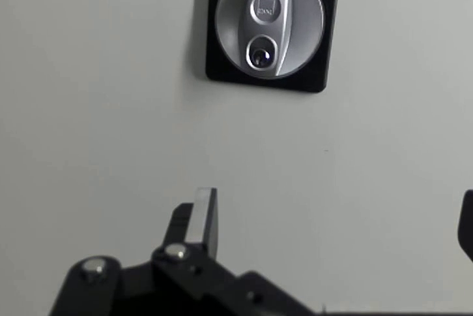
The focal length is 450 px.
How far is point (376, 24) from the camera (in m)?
0.305
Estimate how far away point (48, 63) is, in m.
0.374
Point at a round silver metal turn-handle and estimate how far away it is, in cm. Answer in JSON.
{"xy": [270, 18], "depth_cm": 30.6}
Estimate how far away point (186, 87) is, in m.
0.349
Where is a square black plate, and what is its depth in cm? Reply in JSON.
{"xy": [223, 68], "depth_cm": 33.5}
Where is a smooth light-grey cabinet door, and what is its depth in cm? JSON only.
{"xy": [392, 129], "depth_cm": 31.9}
